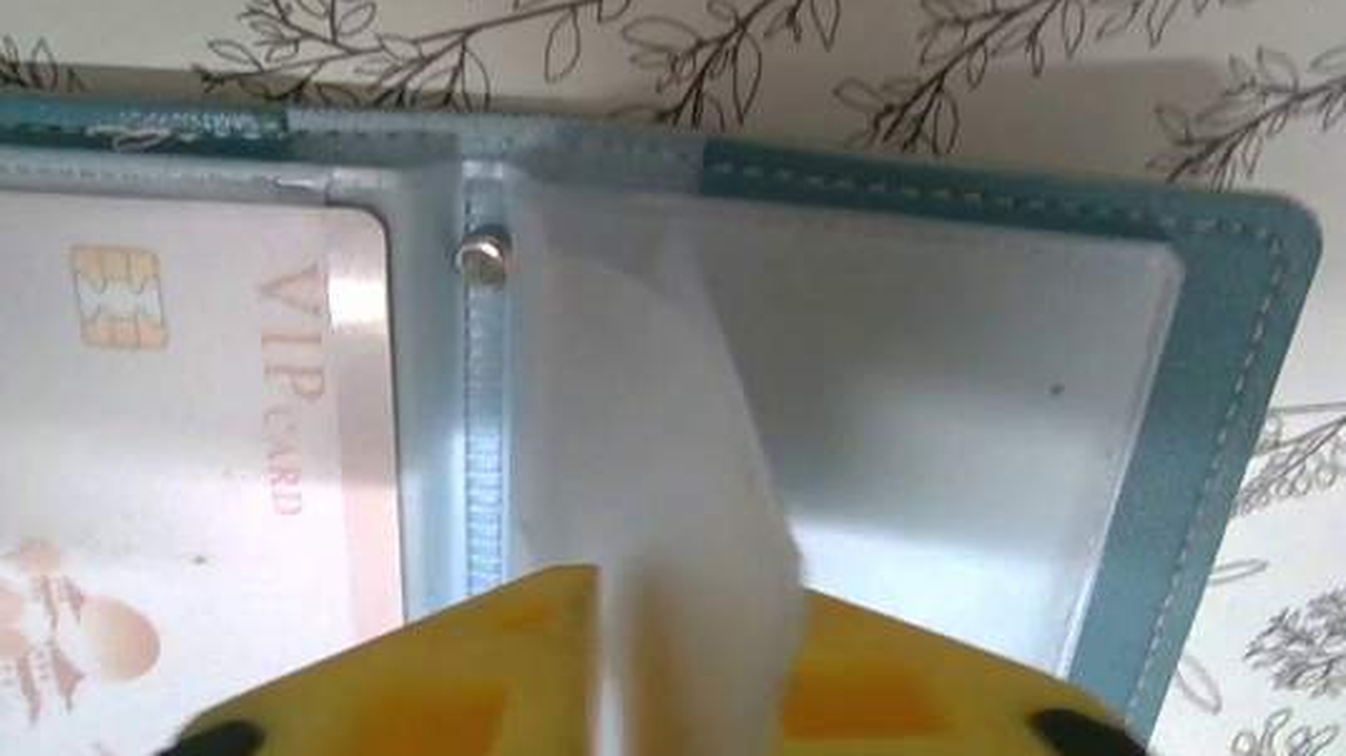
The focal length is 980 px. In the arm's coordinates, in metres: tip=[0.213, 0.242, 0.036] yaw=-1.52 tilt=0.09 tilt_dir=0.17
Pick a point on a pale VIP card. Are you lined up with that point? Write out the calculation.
Pale VIP card: pixel (96, 463)
Going straight down, the gripper lands at: (640, 454)
Gap right in the picture ~ -0.060 m
Gap up in the picture ~ 0.006 m
Picture right, in the arm's axes = (cos(yaw), sin(yaw)) = (cos(-1.52), sin(-1.52)) = (0.051, -0.999)
Picture up, in the arm's axes = (-sin(yaw), cos(yaw)) = (0.999, 0.051)
Move = gap right * picture right + gap up * picture up = -0.060 * (0.051, -0.999) + 0.006 * (0.999, 0.051) = (0.003, 0.060) m
New position = tip + move = (0.213, 0.242) + (0.003, 0.060) = (0.216, 0.302) m
Length of the move = sqrt(0.003**2 + 0.060**2) = 0.060 m
Lined up (within 0.02 m)? 0.060 >= 0.02, so no
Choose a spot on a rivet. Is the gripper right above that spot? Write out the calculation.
Rivet: pixel (483, 254)
Going straight down, the gripper lands at: (640, 454)
Gap right in the picture ~ -0.016 m
Gap up in the picture ~ 0.028 m
Picture right, in the arm's axes = (cos(yaw), sin(yaw)) = (cos(-1.52), sin(-1.52)) = (0.051, -0.999)
Picture up, in the arm's axes = (-sin(yaw), cos(yaw)) = (0.999, 0.051)
Move = gap right * picture right + gap up * picture up = -0.016 * (0.051, -0.999) + 0.028 * (0.999, 0.051) = (0.027, 0.017) m
New position = tip + move = (0.213, 0.242) + (0.027, 0.017) = (0.240, 0.259) m
Length of the move = sqrt(0.027**2 + 0.017**2) = 0.032 m
Lined up (within 0.02 m)? 0.032 >= 0.02, so no
